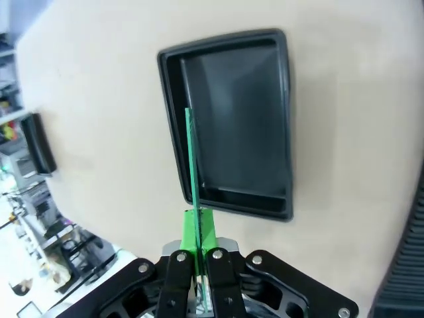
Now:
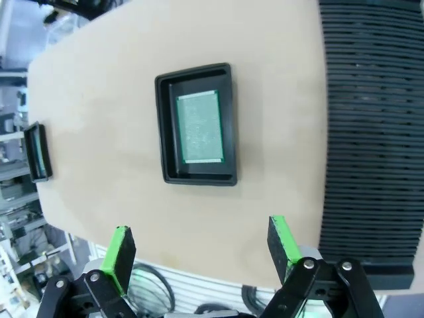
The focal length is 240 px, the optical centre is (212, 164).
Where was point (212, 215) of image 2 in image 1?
[252, 241]
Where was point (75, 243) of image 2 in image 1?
hidden
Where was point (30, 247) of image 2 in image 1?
[56, 217]
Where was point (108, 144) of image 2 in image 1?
[109, 140]
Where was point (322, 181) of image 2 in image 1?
[405, 216]
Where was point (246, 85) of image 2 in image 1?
[310, 65]
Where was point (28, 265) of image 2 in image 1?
[54, 238]
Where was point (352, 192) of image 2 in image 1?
out of view
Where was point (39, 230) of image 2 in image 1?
hidden
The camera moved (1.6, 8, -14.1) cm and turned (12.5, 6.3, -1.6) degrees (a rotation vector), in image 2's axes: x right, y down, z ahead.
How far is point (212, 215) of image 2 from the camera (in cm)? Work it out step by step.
Match in image 1: (252, 241)
Lens distortion: small
With the camera's turn undone = (252, 241) rotated by (-12.5, -6.3, 1.6) degrees = (225, 304)
Parallax in y = 304 − 215 = 89 px
Pixels from centre = 304 − 164 = 140 px
Depth = (focal length × move down − pixels from centre × move ahead) ÷ parallax = (240 × 8 − 140 × (-14.1)) ÷ 89 = (1920 − (-1974)) ÷ 89 = 3894 ÷ 89 = 43.8 cm
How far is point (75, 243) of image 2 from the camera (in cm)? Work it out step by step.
Match in image 1: hidden, so can't triangulate
Depth ≈ 221.9 cm
